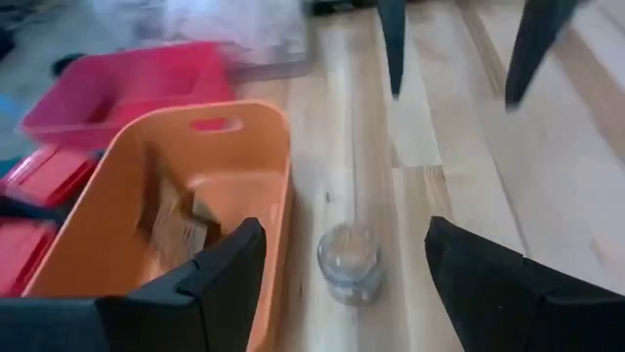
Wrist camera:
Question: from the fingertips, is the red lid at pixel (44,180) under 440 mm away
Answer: yes

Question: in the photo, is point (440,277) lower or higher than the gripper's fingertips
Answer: Point (440,277) is lower in the photo.

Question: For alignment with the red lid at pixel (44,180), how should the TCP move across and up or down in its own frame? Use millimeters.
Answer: Move the gripper 207 mm left and 23 mm down.

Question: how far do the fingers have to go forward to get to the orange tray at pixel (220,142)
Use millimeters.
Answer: 184 mm in the pointing direction.

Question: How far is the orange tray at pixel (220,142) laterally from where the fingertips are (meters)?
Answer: Maybe 0.097 m left.

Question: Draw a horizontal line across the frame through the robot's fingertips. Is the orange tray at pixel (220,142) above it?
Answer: Yes.

